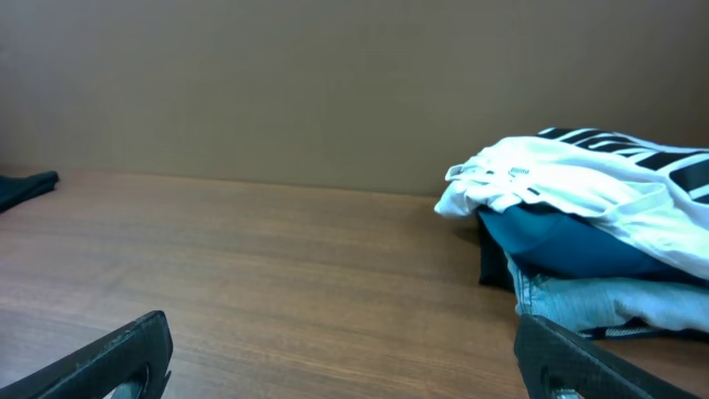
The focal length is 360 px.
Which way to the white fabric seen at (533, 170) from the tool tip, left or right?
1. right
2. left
1
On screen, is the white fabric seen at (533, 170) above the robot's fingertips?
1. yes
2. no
1
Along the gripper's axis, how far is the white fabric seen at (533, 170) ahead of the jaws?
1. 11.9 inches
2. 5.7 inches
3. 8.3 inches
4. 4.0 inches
1
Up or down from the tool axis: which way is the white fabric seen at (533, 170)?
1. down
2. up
1
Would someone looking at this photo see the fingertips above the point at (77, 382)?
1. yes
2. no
1
